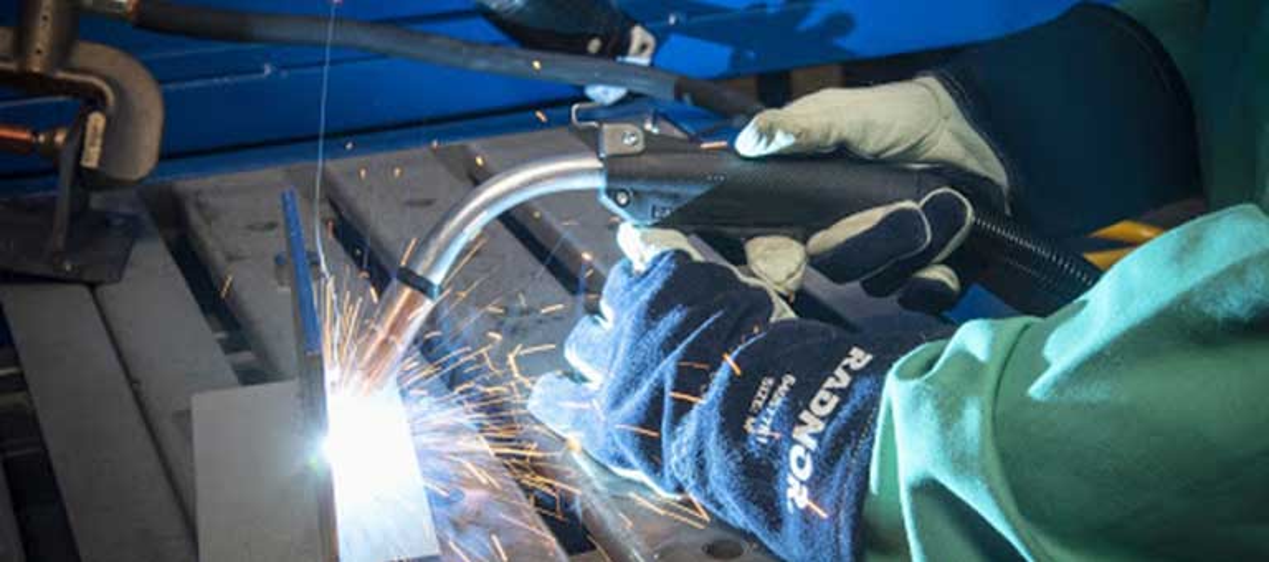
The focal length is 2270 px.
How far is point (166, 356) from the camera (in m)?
1.42
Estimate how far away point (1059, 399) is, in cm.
103.2
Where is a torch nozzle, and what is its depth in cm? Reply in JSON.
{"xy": [450, 247], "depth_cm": 138.0}
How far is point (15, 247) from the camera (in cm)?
153.5
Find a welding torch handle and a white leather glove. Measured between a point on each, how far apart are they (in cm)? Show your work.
Welding torch handle: at (828, 202), depth ~ 139.3 cm
White leather glove: at (884, 228), depth ~ 138.6 cm
Difference in the image plane ~ 3.8 cm
Depth difference = 139.3 - 138.6 = 0.7 cm
Straight-line distance = sqrt(difference in the image plane**2 + depth difference**2) = sqrt(3.8**2 + 0.7**2) = 3.9 cm
